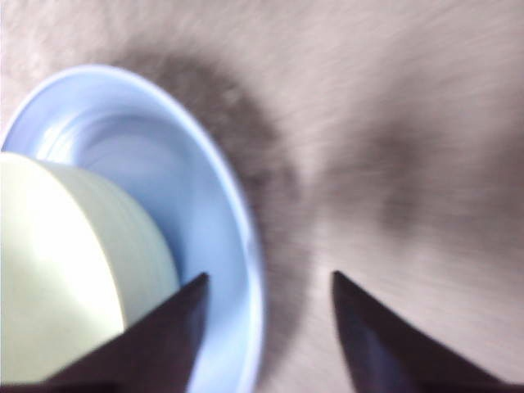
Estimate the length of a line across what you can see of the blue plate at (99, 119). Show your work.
Real span ≈ 16.5 cm
Edges: (54, 76), (262, 344)
Apparent span = √((262 - 54)² + (344 - 76)²) = 339 px
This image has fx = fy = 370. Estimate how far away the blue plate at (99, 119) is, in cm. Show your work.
Distance from the camera = focal length × real span / apparent span = 370 × 16.5 / 339 = 18.0 cm
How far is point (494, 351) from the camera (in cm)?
12.8
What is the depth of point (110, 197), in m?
0.149
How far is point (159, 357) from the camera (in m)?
0.082
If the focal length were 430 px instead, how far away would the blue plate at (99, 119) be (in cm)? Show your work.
Distance from the camera = focal length × real span / apparent span = 430 × 16.5 / 339 = 20.9 cm
